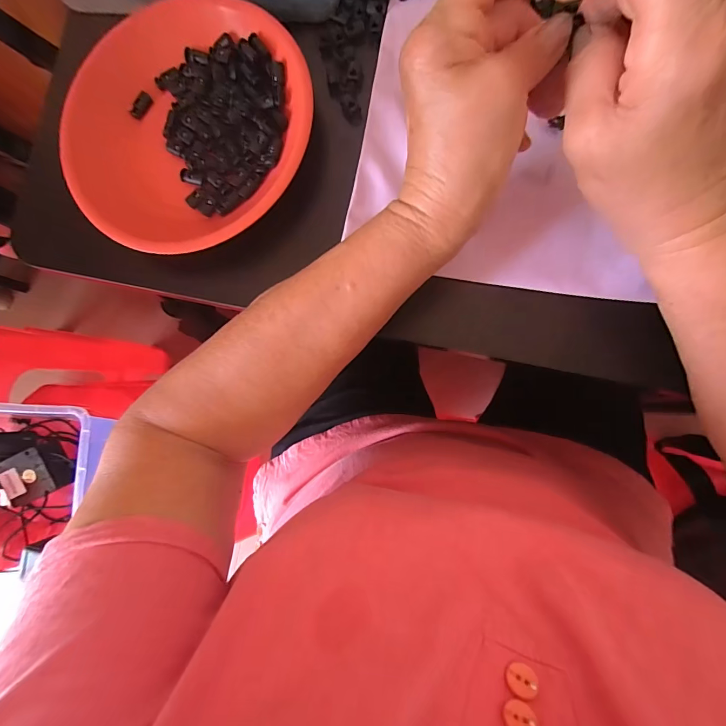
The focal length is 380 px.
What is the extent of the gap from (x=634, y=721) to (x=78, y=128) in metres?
0.475

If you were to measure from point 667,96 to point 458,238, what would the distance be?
93mm

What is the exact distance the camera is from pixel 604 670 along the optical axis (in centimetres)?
14.7

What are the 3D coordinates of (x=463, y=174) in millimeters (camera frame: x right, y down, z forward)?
(49, -92, 193)

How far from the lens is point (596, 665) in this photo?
0.149m

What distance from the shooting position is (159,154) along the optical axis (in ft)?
1.041

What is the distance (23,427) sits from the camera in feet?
2.012

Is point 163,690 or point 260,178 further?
point 260,178

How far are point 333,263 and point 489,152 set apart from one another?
9.4cm

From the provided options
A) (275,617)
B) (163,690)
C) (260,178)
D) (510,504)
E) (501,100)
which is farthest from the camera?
(260,178)

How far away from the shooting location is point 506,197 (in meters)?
0.275

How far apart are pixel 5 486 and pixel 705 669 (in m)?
0.768

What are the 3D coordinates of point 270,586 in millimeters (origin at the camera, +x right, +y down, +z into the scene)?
(-43, 104, 170)

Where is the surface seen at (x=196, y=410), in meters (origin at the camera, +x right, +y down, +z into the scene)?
(-0.101, 0.029, 0.225)

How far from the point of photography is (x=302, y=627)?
6.07 inches

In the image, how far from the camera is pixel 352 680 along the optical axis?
0.137m

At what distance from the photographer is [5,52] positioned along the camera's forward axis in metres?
0.483

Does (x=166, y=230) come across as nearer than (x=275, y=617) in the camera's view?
No

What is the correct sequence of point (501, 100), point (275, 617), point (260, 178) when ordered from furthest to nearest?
point (260, 178)
point (501, 100)
point (275, 617)

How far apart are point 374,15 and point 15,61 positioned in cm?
51.7

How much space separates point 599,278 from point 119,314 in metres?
1.339

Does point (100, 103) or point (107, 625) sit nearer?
point (107, 625)

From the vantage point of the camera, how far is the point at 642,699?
139 millimetres
